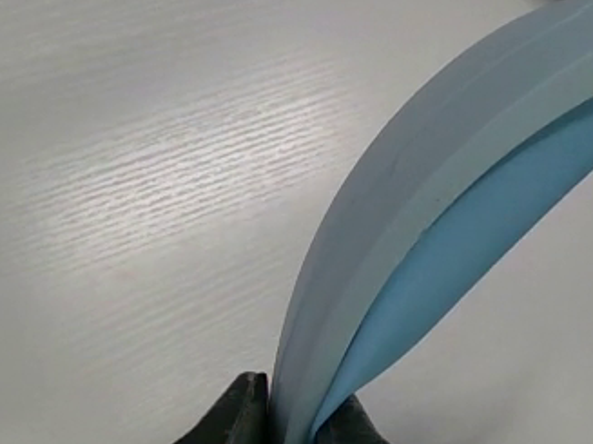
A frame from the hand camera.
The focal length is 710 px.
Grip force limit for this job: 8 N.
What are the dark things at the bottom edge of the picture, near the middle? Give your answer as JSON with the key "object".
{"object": "gripper fingertips"}

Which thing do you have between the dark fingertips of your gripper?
The curved grey and blue strip is between your dark fingertips.

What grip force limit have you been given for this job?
8 N

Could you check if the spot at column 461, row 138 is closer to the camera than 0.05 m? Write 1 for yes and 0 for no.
0

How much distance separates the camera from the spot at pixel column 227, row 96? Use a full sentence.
The spot at pixel column 227, row 96 is at a depth of 0.342 m.

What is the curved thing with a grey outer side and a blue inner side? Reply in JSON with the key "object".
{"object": "curved, flexible-looking band or strip"}

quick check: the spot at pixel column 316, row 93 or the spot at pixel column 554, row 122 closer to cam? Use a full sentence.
Of the spot at pixel column 316, row 93 and the spot at pixel column 554, row 122, the one in front from the camera's view is the spot at pixel column 554, row 122.

